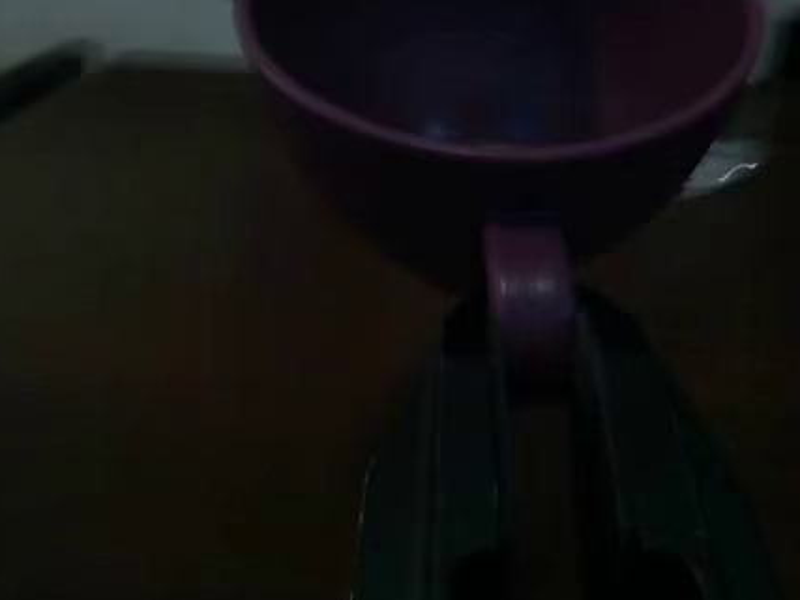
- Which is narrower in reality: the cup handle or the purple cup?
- the cup handle
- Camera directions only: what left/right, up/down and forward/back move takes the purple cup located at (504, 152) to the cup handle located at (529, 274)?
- right by 0.3 centimeters, down by 1.5 centimeters, back by 0.1 centimeters
